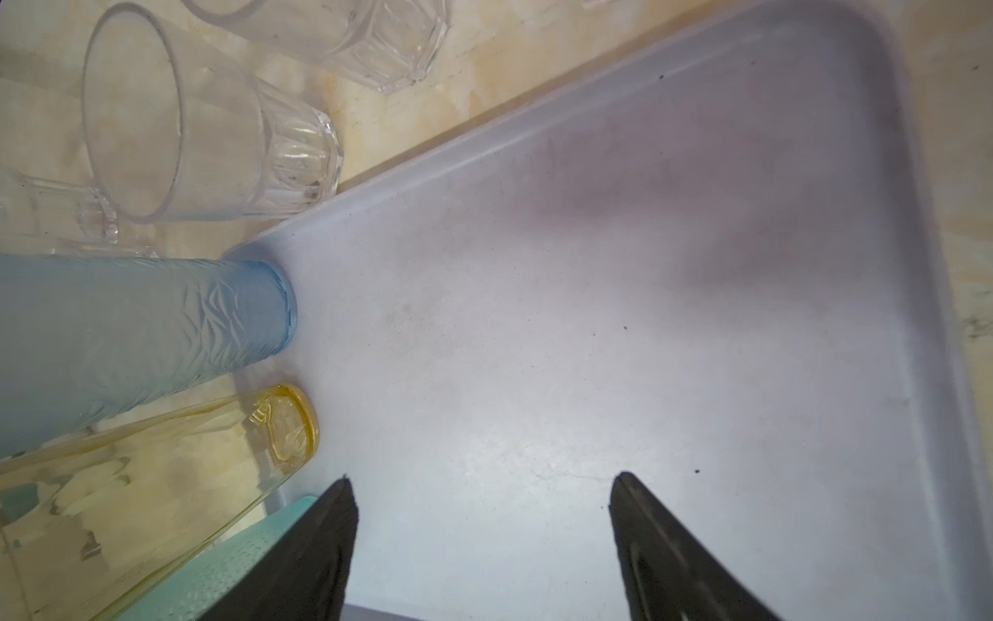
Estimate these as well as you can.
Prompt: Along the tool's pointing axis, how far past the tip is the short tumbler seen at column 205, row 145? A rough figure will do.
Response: Along where the gripper points, the separation between its tips and the short tumbler seen at column 205, row 145 is 9 cm.

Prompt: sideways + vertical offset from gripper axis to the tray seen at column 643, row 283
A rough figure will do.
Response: To line the gripper up with the tray seen at column 643, row 283 in its own frame, it should move 7 cm right and 2 cm up.

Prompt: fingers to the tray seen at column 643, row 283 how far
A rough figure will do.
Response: The Euclidean distance from the gripper fingertips to the tray seen at column 643, row 283 is 11 cm.

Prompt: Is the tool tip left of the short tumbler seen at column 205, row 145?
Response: no

